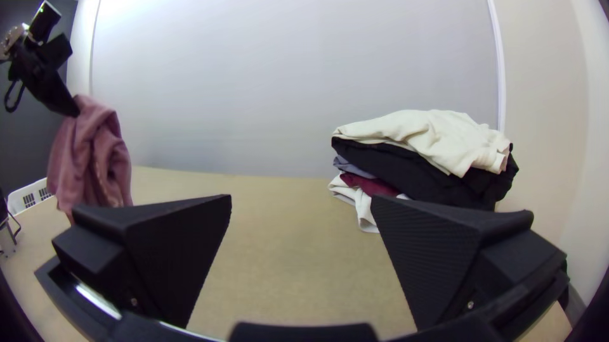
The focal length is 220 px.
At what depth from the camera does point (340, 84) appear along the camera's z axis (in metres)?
0.600

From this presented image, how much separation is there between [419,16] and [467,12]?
0.200 m

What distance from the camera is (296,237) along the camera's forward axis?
1.062ft

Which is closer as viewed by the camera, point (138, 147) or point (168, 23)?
point (168, 23)

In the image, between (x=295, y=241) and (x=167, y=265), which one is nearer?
(x=167, y=265)

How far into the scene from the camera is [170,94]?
0.696 m

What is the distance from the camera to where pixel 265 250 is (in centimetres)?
28.9

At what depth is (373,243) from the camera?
292mm

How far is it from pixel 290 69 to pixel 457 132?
0.486 metres

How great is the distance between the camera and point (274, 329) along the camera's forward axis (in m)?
0.154

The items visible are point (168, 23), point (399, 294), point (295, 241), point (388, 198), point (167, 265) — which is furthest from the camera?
point (168, 23)

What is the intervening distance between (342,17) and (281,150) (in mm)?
446

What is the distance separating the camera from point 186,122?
2.336 ft

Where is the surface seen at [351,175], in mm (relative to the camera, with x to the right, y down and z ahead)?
(90, 59, 411)

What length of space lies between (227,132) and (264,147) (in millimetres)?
139

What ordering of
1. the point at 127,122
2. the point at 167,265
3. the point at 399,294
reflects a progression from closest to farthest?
the point at 167,265 < the point at 399,294 < the point at 127,122

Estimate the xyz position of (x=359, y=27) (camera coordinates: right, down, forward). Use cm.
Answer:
(15.6, -33.8, 54.7)

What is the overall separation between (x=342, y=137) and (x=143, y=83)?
32.96 inches

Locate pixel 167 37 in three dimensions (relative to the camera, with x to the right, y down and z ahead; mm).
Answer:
(-526, -415, 637)

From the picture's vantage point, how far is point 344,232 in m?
0.327

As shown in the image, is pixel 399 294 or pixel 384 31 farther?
pixel 384 31

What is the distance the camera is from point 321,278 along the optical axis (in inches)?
9.06
